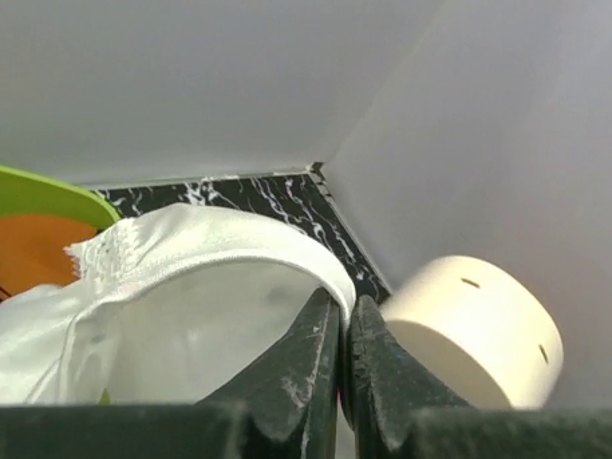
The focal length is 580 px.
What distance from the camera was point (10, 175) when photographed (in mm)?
662

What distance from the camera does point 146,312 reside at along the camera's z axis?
0.573 feet

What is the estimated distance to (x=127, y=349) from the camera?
176 millimetres

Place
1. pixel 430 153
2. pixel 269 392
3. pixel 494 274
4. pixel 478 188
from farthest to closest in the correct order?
pixel 430 153 → pixel 478 188 → pixel 494 274 → pixel 269 392

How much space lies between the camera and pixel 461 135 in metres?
0.882

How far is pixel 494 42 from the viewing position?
82.3cm

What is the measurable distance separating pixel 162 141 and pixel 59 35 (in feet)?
0.747

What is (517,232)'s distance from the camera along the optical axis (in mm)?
825

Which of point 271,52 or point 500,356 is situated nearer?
point 500,356

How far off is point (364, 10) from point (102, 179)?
17.33 inches

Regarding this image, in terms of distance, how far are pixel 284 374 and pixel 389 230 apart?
3.078ft

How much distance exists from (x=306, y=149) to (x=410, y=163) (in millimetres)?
193

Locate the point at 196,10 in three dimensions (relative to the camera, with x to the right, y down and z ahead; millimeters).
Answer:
(-127, -258, 692)

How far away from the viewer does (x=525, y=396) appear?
1.896ft

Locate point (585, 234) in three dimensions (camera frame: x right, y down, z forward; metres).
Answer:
(0.376, 0.007, 0.748)

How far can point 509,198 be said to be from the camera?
0.830 metres

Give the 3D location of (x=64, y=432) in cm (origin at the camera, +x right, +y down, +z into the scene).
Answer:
(-1.4, 1.2, 3.4)

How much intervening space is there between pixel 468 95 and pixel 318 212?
31.7 cm

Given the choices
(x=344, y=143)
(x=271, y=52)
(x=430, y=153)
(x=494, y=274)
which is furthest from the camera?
(x=344, y=143)

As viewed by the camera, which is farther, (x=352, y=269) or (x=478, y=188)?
(x=352, y=269)

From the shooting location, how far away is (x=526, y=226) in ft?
2.669

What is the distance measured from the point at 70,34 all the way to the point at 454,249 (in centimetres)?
61.2

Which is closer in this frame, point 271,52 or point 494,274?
point 494,274
